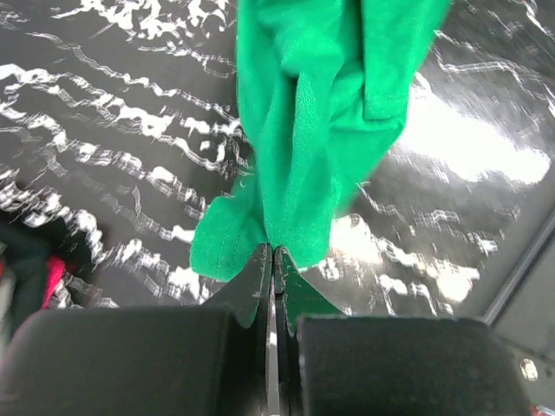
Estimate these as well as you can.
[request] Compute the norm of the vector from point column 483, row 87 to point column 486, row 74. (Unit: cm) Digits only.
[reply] 1.2
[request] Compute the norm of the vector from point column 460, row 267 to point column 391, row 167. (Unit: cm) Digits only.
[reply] 12.9
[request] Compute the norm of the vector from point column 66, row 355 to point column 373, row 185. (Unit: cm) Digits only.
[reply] 34.8
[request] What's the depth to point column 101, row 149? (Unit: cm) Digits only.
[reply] 40.4
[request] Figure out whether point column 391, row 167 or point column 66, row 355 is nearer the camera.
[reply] point column 66, row 355
